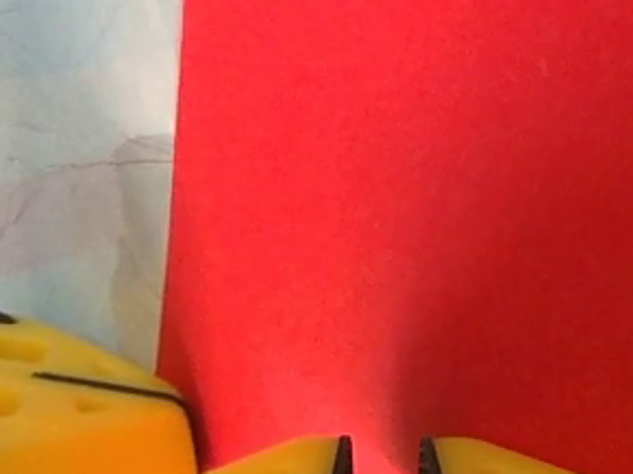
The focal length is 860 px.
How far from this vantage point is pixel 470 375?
3.52 inches

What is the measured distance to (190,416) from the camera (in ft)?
0.439

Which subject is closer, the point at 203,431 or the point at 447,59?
the point at 447,59

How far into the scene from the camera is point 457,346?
90mm

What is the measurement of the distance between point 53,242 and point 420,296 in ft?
0.273

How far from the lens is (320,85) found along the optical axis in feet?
0.307

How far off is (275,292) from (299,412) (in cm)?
1.6

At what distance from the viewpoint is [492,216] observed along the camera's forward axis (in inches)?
3.21

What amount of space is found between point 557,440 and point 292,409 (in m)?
0.041

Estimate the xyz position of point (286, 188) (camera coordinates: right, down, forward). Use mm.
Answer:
(-3, -6, 102)

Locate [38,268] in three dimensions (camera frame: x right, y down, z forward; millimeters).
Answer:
(-50, 5, 159)

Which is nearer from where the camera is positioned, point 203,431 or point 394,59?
point 394,59

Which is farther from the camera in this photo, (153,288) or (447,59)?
(153,288)

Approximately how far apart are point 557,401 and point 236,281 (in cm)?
4.8

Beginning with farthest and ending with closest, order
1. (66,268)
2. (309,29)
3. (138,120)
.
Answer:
1. (66,268)
2. (138,120)
3. (309,29)

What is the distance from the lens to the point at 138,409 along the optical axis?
123 millimetres

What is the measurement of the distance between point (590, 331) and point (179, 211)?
6.3cm

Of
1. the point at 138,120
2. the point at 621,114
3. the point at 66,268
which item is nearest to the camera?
the point at 621,114

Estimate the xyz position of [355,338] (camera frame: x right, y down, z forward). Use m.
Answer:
(0.005, 0.012, 0.101)

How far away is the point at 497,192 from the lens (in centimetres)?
8.0

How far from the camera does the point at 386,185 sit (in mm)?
91

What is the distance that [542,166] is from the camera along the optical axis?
7.6 centimetres

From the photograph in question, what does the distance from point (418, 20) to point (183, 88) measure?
0.136 feet
